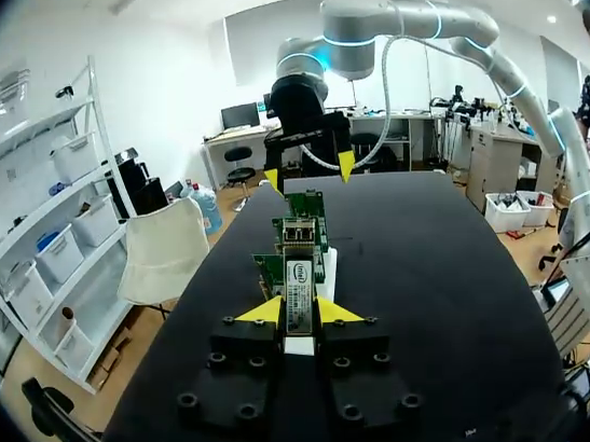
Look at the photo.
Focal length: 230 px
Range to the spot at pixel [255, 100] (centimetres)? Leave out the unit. 289.2
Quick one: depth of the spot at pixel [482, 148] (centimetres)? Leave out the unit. 139.2
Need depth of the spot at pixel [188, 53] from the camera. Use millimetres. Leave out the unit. 2132
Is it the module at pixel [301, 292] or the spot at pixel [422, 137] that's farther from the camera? spot at pixel [422, 137]
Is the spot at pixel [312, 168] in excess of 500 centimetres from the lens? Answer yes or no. no
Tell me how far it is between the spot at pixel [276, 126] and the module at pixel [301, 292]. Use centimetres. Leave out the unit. 275.5
